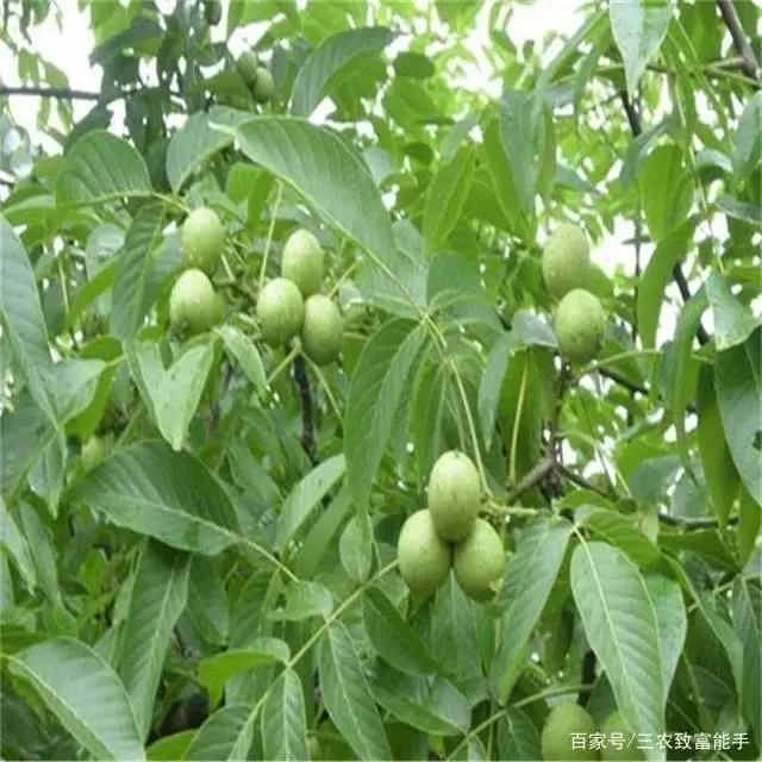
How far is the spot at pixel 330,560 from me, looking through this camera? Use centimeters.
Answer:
122.4 cm
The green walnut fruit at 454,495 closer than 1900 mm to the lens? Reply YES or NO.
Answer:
YES
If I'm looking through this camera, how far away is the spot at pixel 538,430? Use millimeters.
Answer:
1216 mm
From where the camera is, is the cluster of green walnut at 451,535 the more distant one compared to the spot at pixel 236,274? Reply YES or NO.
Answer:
NO
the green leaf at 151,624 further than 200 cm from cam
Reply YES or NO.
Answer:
NO
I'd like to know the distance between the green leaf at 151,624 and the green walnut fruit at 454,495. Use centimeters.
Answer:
18.5 cm
